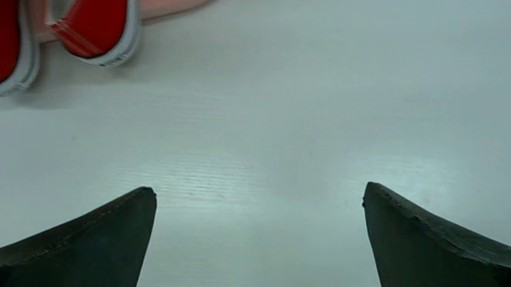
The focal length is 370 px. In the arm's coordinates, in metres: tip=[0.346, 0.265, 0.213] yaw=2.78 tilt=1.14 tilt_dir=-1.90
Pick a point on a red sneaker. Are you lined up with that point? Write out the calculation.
Red sneaker: at (93, 5)
Going straight down, the gripper lands at: (285, 222)
Gap right in the image ≈ -0.142 m
Gap up in the image ≈ 0.163 m
Image right, in the arm's axes = (cos(yaw), sin(yaw)) = (cos(2.78), sin(2.78)) = (-0.935, 0.354)
Image up, in the arm's axes = (-sin(yaw), cos(yaw)) = (-0.354, -0.935)
Move = gap right · image right + gap up · image up = -0.142 · (-0.935, 0.354) + 0.163 · (-0.354, -0.935) = (0.075, -0.203) m
Target = tip + move = (0.346, 0.265) + (0.075, -0.203) = (0.421, 0.062) m
Length of the move = √(0.075² + (-0.203)²) = 0.216 m
Lined up (within 0.02 m)? 0.216 ≥ 0.02, so no
